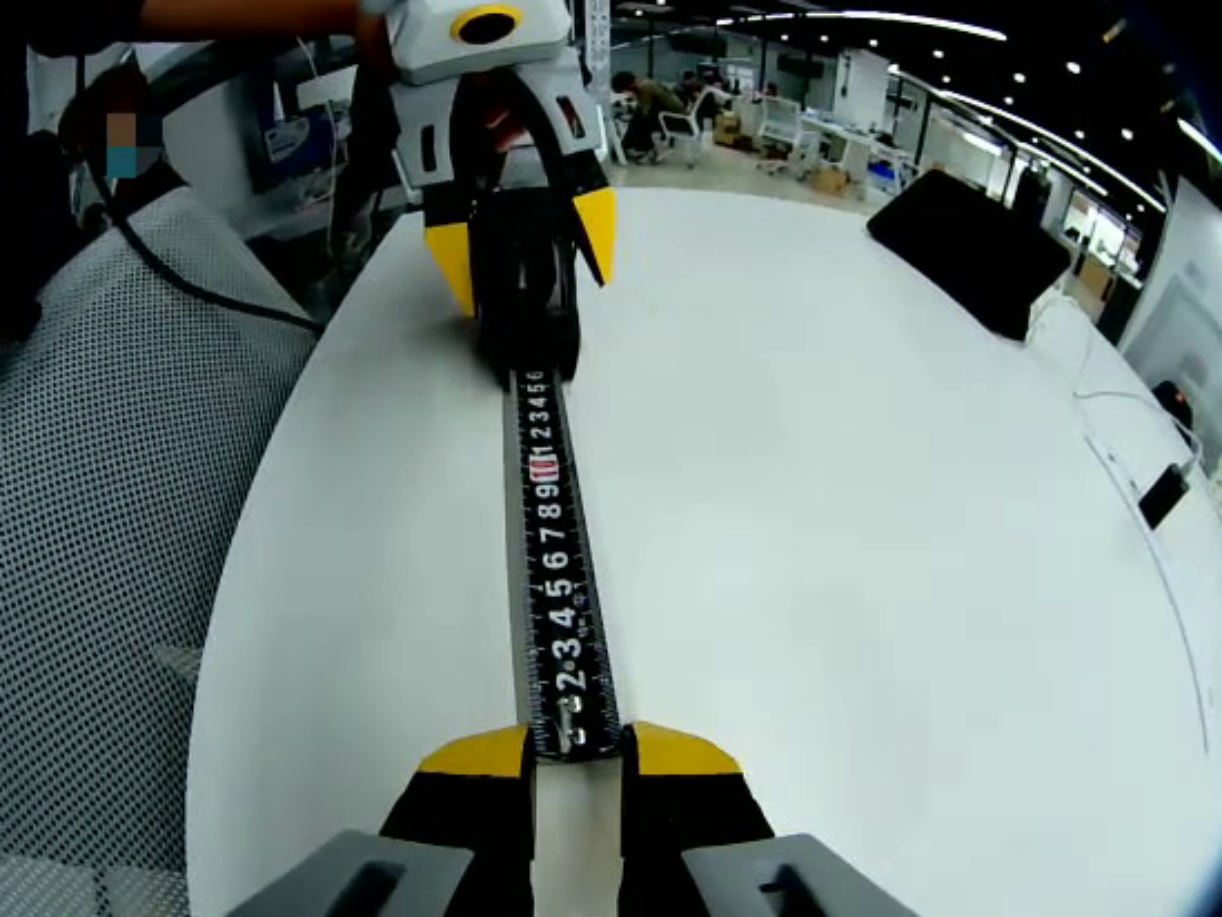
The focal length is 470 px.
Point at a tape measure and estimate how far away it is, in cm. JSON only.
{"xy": [577, 724], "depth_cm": 11.7}
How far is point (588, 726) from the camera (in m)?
0.116
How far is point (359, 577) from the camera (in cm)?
16.3
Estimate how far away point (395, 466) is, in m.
0.198
